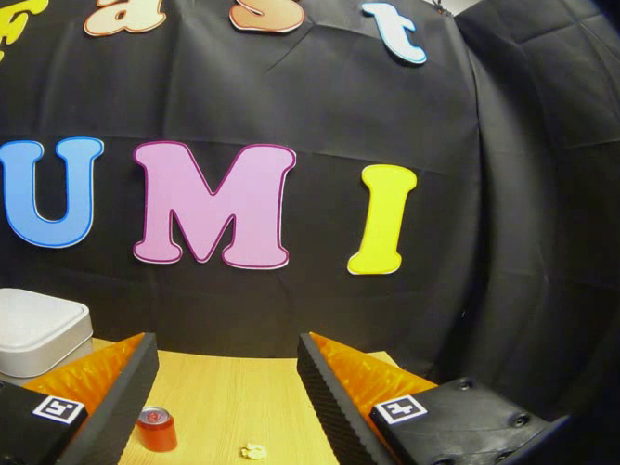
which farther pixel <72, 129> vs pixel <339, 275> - Pixel <339, 275>
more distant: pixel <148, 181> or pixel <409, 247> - Pixel <409, 247>
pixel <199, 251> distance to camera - 63 cm
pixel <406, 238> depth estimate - 80 cm
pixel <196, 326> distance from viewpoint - 68 cm
